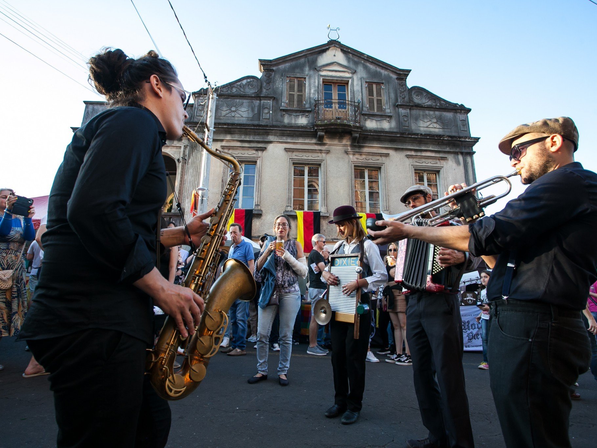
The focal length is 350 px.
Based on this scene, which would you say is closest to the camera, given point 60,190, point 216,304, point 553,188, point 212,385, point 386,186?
point 60,190

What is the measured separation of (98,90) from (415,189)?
129 inches

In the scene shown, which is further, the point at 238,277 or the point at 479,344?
the point at 479,344

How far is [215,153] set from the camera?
3503mm

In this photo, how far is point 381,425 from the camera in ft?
11.8

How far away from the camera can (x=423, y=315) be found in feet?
10.9

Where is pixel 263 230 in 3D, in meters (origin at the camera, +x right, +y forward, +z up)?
(-1.51, 14.78, -0.27)

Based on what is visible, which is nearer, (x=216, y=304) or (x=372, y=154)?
(x=216, y=304)

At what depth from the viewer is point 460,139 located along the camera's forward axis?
648 inches

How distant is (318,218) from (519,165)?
1221 centimetres

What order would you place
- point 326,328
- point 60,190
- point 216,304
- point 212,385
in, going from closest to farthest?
point 60,190 → point 216,304 → point 212,385 → point 326,328

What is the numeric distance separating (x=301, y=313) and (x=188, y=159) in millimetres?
9411

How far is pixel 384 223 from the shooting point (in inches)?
95.0

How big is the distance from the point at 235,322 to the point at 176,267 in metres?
1.73

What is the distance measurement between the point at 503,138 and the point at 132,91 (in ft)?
8.02

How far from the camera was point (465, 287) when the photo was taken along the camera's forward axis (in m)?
8.77

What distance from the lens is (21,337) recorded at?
1.28 metres

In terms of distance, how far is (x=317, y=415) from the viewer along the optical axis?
12.4ft

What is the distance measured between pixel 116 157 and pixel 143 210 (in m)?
0.28

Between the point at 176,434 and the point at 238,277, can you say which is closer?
the point at 238,277

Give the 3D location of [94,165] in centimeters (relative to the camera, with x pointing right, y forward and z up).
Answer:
(-78, 131, 22)

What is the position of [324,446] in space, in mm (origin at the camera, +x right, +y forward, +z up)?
(229, 3085, -1954)

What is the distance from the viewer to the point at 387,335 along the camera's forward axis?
9179 millimetres
